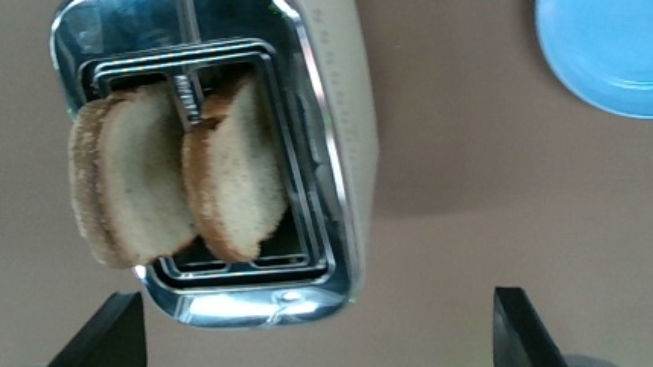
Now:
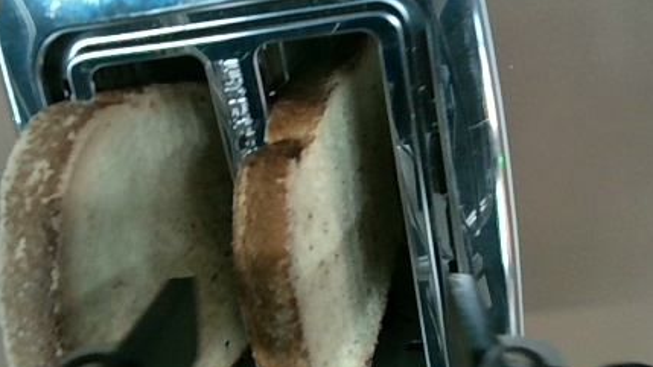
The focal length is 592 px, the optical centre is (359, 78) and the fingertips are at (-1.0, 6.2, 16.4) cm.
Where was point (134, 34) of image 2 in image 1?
[129, 60]
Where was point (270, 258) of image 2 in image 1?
[199, 177]
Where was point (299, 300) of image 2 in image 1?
[217, 198]
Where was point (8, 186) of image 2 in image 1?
[73, 144]
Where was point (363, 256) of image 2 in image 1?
[268, 177]
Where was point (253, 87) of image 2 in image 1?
[195, 89]
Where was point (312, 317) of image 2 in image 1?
[226, 207]
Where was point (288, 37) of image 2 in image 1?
[210, 64]
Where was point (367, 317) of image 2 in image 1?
[271, 211]
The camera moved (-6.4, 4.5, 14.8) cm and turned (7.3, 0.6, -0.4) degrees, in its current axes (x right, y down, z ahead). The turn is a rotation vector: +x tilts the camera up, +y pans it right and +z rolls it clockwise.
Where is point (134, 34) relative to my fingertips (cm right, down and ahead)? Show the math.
In image 1: (129, 60)
Lens distortion: small
With the camera's turn undone = (129, 60) rotated by (-7.3, -0.6, 0.4) degrees = (121, 134)
Parallax in y = 134 - 34 = 100 px
Pixels from centre = 134 - 78 = 56 px
Depth = (focal length * move down - pixels from centre * move ahead) / parallax = (592 * 4.5 - 56 * 14.8) / 100 = (2664 - 828.8) / 100 = 1835.2 / 100 = 18.4 cm
Right of the camera = (x - centre x) * depth / focal length = (134 - 359) * 18.4 / 592 = -7.0 cm
Down from the camera = (y - centre y) * depth / focal length = (34 - 78) * 18.4 / 592 = -1.4 cm
Offset = (right, down, depth) - fingertips = (-7.0, -1.4, 18.4) - (-1.0, 6.2, 16.4) = (-6.0, -7.6, 2.0) cm
Is that point where the fingertips would close? no
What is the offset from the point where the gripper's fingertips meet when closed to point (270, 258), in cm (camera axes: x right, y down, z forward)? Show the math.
In image 1: (199, 177)
Lens distortion: small
With the camera's turn undone = (199, 177) rotated by (-7.3, -0.6, 0.4) degrees = (186, 256)
Parallax in x = 186 - 270 = -84 px
Pixels from centre = 186 - 359 = -173 px
Depth = (focal length * move right - pixels from centre * move ahead) / parallax = (592 * (-6.4) - (-173) * 14.8) / (-84) = (-3788.8 - (-2560.4)) / (-84) = -1228.4 / (-84) = 14.6 cm
Right of the camera = (x - centre x) * depth / focal length = (270 - 359) * 14.6 / 592 = -2.2 cm
Down from the camera = (y - centre y) * depth / focal length = (258 - 78) * 14.6 / 592 = 4.4 cm
Offset = (right, down, depth) - fingertips = (-2.2, 4.4, 14.6) - (-1.0, 6.2, 16.4) = (-1.2, -1.8, -1.8) cm
Is that point where the fingertips would close? no
